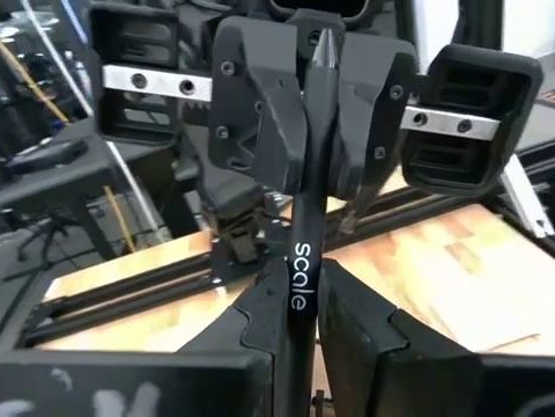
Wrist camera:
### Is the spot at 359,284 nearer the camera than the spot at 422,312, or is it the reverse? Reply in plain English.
The spot at 359,284 is in front.

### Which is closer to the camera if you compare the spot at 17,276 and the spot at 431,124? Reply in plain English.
The spot at 431,124, by the look of it.

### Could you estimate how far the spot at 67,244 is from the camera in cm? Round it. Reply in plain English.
About 276 centimeters from the camera.

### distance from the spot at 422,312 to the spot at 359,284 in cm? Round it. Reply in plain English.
approx 39 centimeters

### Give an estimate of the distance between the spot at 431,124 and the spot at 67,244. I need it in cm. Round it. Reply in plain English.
roughly 310 centimeters

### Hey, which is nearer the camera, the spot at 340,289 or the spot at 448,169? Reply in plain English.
The spot at 340,289, I think.

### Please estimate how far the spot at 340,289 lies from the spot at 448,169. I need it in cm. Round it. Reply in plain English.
They're about 13 centimeters apart.

